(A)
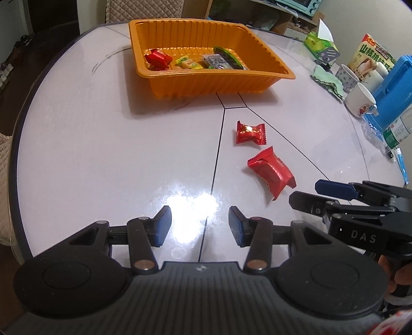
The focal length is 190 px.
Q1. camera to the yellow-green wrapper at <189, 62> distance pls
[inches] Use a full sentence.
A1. The range from the camera to the yellow-green wrapper at <189, 62> is 12.8 in.

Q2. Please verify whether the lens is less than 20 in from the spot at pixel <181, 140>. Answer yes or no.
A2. yes

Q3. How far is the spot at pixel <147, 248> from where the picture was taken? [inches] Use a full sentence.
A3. The range from the camera to the spot at pixel <147, 248> is 2.8 in.

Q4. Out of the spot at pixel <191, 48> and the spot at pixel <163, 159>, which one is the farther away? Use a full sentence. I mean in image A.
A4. Of the pair the spot at pixel <191, 48> and the spot at pixel <163, 159>, the one farther out is the spot at pixel <191, 48>.

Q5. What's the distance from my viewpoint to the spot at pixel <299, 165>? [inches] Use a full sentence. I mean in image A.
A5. The z-distance from the camera to the spot at pixel <299, 165> is 11.3 in.

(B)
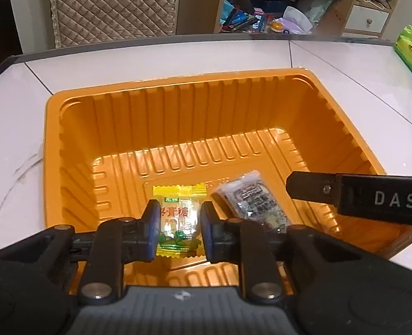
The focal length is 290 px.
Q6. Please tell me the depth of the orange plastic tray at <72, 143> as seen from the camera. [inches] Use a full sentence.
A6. Looking through the camera, the orange plastic tray at <72, 143> is about 8.9 in away.

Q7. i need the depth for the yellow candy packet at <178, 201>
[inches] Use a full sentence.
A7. The yellow candy packet at <178, 201> sits 5.9 in from the camera.

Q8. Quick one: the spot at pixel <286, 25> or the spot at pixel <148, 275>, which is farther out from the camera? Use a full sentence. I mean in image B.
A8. Between the spot at pixel <148, 275> and the spot at pixel <286, 25>, the one lying at greater depth is the spot at pixel <286, 25>.

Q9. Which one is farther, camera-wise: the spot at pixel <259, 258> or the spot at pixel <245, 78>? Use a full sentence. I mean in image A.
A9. When the spot at pixel <259, 258> and the spot at pixel <245, 78> are compared by camera distance, the farther is the spot at pixel <245, 78>.

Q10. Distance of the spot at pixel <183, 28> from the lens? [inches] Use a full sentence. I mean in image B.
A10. The range from the camera to the spot at pixel <183, 28> is 45.1 in.

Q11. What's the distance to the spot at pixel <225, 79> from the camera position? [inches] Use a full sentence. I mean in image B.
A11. The spot at pixel <225, 79> is at a depth of 10.5 in.

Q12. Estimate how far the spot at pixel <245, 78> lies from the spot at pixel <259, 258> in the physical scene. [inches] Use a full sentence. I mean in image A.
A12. The estimated distance from the spot at pixel <245, 78> to the spot at pixel <259, 258> is 11.4 in.

